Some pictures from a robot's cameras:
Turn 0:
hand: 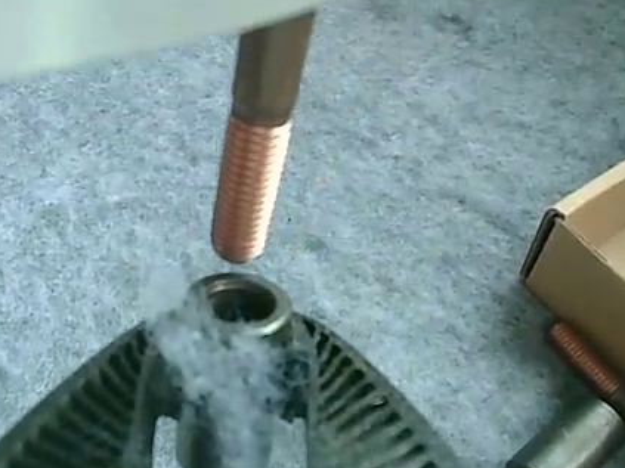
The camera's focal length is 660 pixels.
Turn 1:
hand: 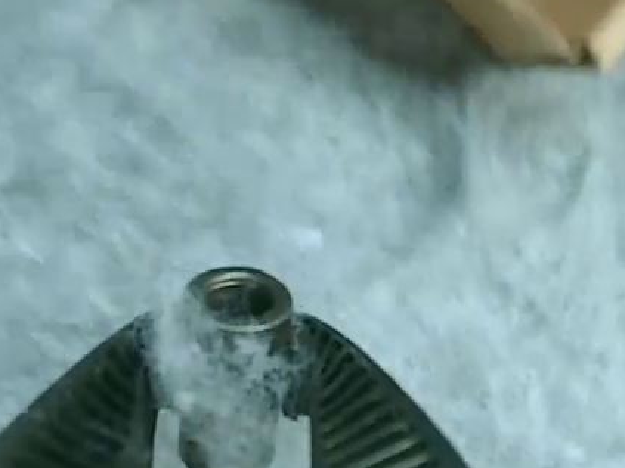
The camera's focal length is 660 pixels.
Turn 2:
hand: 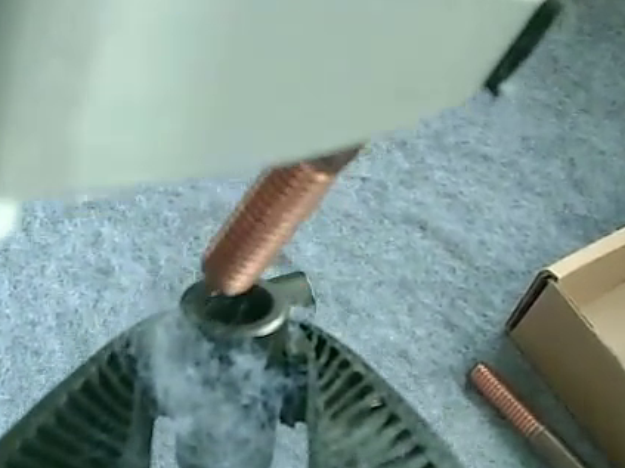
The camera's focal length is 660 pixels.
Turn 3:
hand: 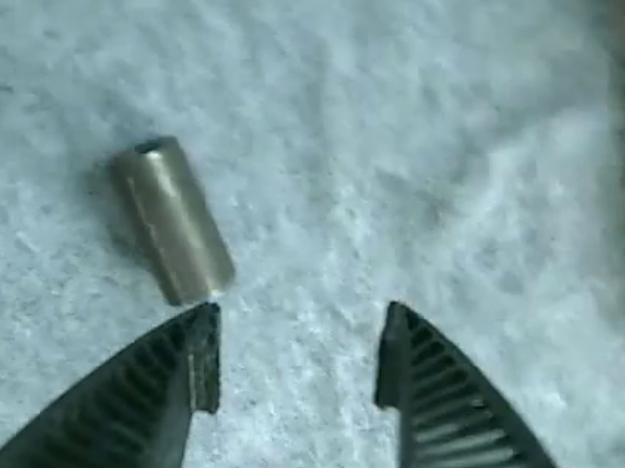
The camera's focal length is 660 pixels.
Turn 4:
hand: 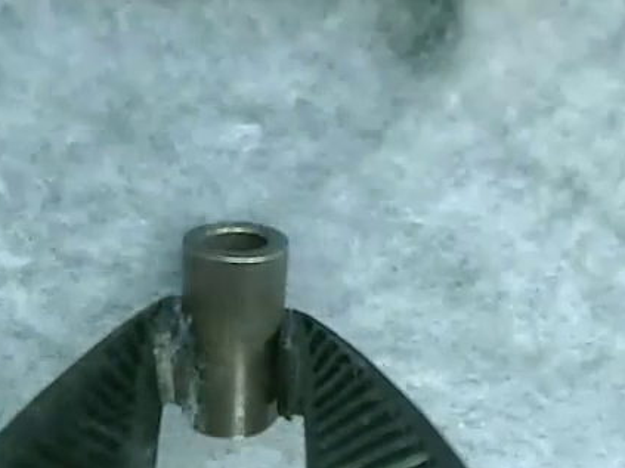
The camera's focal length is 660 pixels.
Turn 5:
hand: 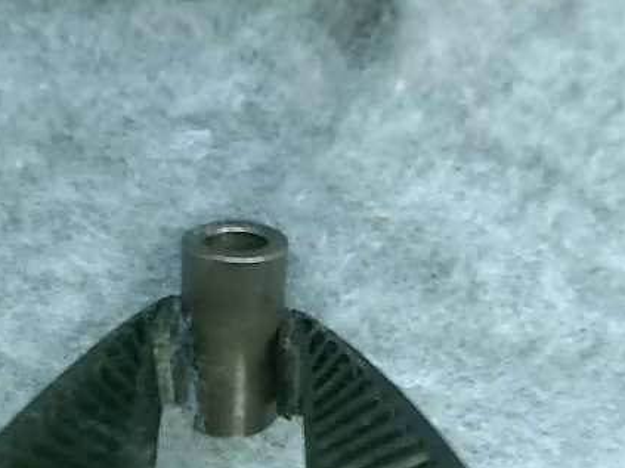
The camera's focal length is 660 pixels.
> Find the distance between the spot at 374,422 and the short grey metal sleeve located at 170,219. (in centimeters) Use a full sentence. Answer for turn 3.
The distance of the spot at 374,422 from the short grey metal sleeve located at 170,219 is about 7.6cm.
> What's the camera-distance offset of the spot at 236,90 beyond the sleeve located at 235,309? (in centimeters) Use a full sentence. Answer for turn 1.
Relative to the sleeve located at 235,309, the spot at 236,90 is further back by 4.8cm.
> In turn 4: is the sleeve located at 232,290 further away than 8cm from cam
yes
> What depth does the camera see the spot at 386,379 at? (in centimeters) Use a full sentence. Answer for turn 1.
From the lens, the spot at 386,379 is about 10.5cm away.
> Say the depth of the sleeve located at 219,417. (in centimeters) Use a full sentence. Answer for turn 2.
Relative to the camera, the sleeve located at 219,417 sits at a depth of 10.8cm.
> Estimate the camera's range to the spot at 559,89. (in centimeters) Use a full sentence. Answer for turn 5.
The spot at 559,89 lies at roughly 10.7cm from the camera.
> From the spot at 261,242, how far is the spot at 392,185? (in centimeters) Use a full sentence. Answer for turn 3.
In the real scene, the spot at 261,242 and the spot at 392,185 are separated by 3.3cm, point to point.
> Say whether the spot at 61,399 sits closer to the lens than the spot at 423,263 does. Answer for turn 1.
yes
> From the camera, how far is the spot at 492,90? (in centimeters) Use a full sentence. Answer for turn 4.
The spot at 492,90 lies at roughly 11.1cm from the camera.
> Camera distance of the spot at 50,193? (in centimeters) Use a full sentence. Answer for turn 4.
The z-distance from the camera to the spot at 50,193 is 11.7cm.
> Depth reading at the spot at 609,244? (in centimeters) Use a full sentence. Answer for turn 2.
The camera is separated from the spot at 609,244 by 23.5cm.
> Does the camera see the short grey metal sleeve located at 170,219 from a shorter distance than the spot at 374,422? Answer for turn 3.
yes
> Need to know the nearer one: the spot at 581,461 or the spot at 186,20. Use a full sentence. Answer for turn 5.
Of the spot at 186,20 and the spot at 581,461, the one nearer the lens is the spot at 186,20.
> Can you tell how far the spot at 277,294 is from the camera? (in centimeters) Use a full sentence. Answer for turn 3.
The distance between the camera and the spot at 277,294 comes out to 16.1cm.
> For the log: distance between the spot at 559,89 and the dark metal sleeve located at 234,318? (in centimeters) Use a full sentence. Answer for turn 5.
Between the spot at 559,89 and the dark metal sleeve located at 234,318, the distance is 6.3cm.
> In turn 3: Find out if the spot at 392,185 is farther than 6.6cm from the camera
yes
